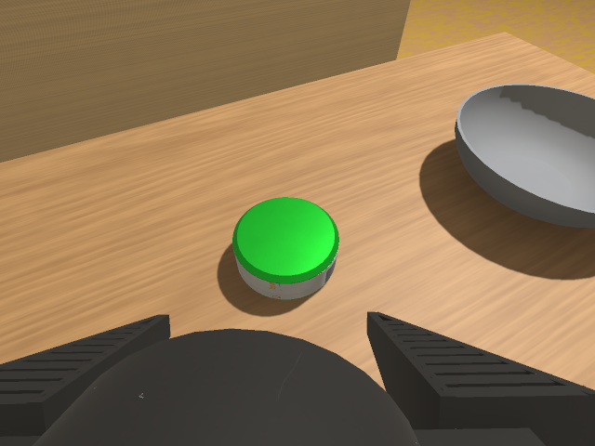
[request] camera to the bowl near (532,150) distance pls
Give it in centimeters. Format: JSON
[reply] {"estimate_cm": 38.0}
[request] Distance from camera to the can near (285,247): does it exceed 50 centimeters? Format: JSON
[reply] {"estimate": false}
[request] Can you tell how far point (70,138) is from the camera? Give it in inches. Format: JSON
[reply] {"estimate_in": 24.8}
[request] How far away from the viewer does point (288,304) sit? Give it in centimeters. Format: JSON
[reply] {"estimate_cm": 26.4}
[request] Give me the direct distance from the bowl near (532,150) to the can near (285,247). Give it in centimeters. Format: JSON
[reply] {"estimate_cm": 31.9}
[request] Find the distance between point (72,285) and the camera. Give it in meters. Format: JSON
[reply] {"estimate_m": 0.272}
